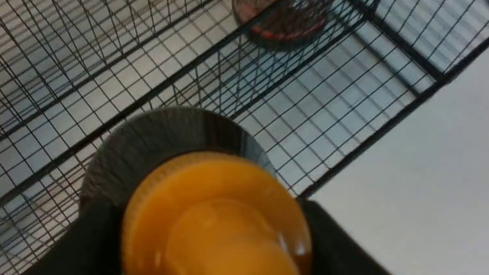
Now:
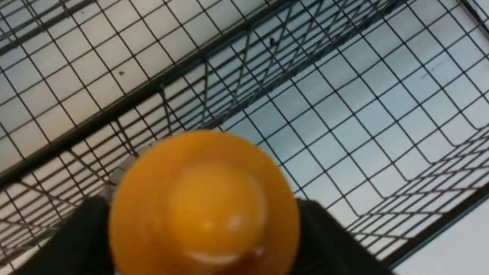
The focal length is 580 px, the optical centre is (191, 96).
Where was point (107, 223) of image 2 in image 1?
on the gripper
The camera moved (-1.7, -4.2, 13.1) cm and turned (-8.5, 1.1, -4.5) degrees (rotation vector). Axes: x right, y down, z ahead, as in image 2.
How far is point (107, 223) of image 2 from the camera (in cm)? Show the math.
In image 1: it moves with the camera, so can't triangulate
Depth ≈ 10.3 cm
